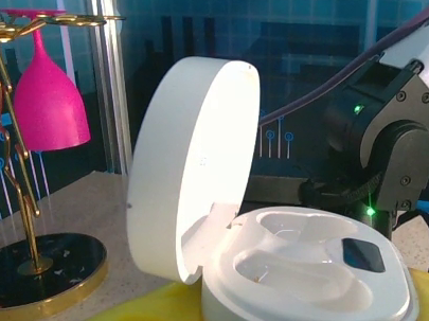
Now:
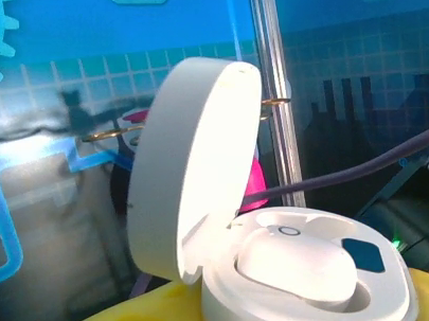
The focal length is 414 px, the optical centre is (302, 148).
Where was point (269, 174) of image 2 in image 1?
[89, 117]
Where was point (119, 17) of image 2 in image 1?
out of view
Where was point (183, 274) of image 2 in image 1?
on the gripper
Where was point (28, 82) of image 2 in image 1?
out of view
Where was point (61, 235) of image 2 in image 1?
out of view
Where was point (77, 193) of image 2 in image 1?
out of view
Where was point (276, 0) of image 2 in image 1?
out of view
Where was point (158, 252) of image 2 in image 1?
on the gripper
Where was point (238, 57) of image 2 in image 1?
out of view
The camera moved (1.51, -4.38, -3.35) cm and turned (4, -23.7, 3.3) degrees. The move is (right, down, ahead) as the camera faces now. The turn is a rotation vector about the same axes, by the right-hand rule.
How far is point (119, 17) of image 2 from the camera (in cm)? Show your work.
Same point in image 1: out of view, so can't triangulate
Estimated depth ≈ 63.7 cm
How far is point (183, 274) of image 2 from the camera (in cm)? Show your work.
Same point in image 1: it moves with the camera, so can't triangulate
Estimated depth ≈ 6.8 cm
